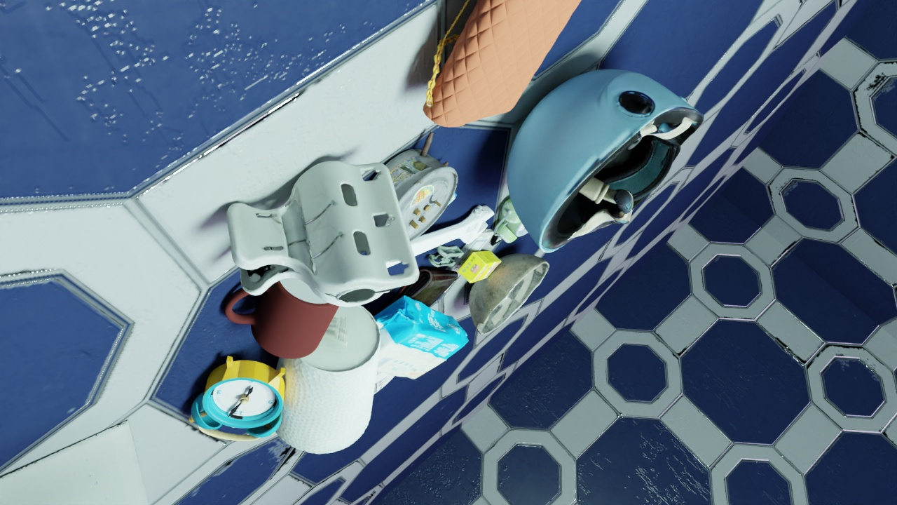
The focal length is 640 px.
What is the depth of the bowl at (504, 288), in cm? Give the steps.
Edge pixels: (474, 326), (546, 260)
True span ≈ 17.6 cm
Span in the image = √((546 − 474)² + (326 − 260)²) = 98 px
Distance = focal length × true span / span in the image = 640 × 17.6 / 98 = 114.9 cm
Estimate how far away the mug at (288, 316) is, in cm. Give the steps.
Edge pixels: (228, 299), (322, 337)
True span ≈ 10.0 cm
Span in the image = √((322 − 228)² + (337 − 299)²) = 101 px
Distance = focal length × true span / span in the image = 640 × 10.0 / 101 = 63.4 cm
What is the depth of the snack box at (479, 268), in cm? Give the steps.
Edge pixels: (492, 252), (467, 281)
True span ≈ 6.3 cm
Span in the image = √((492 − 467)² + (281 − 252)²) = 38 px
Distance = focal length × true span / span in the image = 640 × 6.3 / 38 = 106.1 cm
